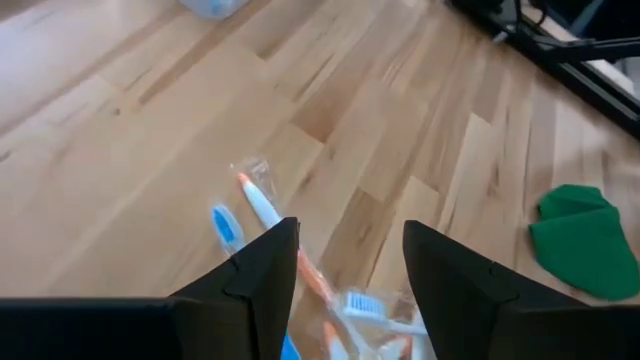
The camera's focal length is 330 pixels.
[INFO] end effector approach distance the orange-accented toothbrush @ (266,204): 13.4 centimetres
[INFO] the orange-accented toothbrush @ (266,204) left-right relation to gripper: left
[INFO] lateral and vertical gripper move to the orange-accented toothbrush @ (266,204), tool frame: 5.4 centimetres to the left and 4.7 centimetres down
